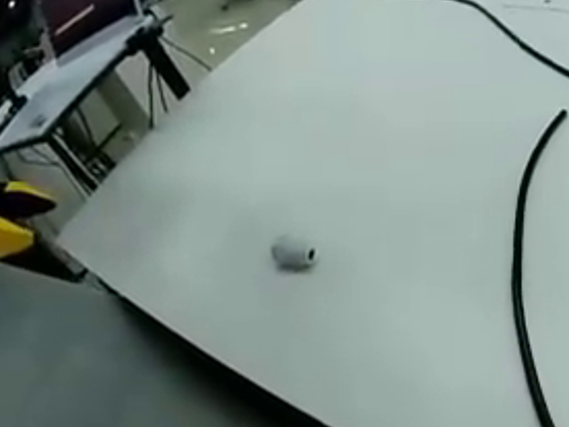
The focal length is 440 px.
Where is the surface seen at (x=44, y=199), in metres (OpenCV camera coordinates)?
(-0.197, -0.019, 0.319)

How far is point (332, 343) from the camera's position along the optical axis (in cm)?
26.9

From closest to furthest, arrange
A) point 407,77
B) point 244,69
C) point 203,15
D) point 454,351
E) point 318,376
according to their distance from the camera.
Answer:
point 454,351 → point 318,376 → point 407,77 → point 244,69 → point 203,15

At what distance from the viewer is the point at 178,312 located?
0.357 m

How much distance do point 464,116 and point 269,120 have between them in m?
0.230

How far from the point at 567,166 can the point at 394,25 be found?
14.70 inches

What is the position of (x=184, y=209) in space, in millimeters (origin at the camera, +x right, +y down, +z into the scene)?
(-107, -6, 460)

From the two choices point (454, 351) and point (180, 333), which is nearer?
point (454, 351)

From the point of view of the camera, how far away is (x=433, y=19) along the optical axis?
0.539 meters

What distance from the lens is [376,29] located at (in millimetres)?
579

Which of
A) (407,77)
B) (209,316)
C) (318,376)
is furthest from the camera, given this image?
(407,77)

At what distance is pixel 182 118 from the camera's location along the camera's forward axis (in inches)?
25.35

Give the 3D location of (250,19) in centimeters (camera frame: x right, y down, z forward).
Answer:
(-35.5, -175.7, 366.8)

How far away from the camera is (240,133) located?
520mm

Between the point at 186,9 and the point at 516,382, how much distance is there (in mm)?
5804

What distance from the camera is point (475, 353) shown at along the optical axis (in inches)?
8.68

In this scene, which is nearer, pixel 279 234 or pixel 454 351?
pixel 454 351

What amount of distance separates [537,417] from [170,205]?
0.414 m

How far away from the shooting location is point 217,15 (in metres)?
4.364

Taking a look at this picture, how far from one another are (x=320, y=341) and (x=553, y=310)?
0.491 ft

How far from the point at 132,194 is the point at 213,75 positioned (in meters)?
0.283

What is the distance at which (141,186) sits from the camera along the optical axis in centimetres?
55.1
